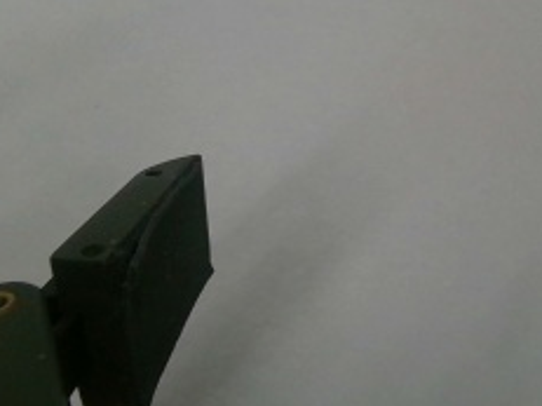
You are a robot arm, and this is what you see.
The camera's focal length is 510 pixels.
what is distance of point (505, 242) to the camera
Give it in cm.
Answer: 17.2 cm.
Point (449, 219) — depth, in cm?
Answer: 17.2 cm.
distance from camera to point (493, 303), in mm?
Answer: 163 mm.
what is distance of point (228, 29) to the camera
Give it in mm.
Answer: 189 mm.
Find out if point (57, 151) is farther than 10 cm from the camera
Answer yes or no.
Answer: Yes.
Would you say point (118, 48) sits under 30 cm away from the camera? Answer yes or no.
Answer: Yes.
